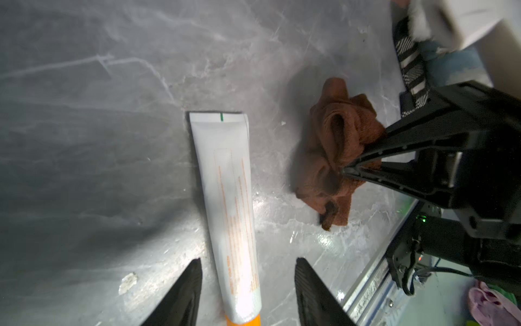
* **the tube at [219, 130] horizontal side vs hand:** Left
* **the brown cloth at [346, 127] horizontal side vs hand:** Right
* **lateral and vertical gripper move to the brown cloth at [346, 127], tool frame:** 2.7 inches to the right and 1.9 inches up
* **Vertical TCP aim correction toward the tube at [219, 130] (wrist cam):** Up
